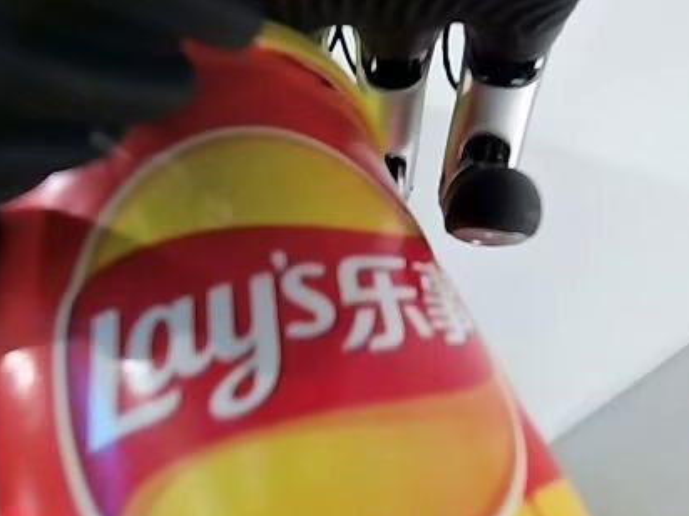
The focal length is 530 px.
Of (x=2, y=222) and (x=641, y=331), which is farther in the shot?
(x=641, y=331)

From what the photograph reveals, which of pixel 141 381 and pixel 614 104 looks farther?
pixel 614 104

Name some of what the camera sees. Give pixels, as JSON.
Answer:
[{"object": "red can", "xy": [281, 431]}]

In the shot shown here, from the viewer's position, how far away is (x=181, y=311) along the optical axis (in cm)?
6.2

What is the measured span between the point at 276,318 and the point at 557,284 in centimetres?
58.1

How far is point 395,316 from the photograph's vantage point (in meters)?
0.065

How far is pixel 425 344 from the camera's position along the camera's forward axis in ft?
0.212

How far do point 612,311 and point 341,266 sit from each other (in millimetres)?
627

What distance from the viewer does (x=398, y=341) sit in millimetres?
63

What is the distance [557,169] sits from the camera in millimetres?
548

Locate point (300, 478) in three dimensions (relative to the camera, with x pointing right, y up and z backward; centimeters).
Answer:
(-0.5, -2.3, -5.4)

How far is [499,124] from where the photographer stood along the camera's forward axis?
12.4cm

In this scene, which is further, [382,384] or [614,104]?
[614,104]

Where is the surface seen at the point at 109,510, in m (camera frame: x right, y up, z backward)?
(-0.026, -0.028, -0.056)

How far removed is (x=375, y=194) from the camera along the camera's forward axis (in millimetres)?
78

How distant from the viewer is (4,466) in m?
0.064

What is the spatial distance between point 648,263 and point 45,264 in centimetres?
64.3
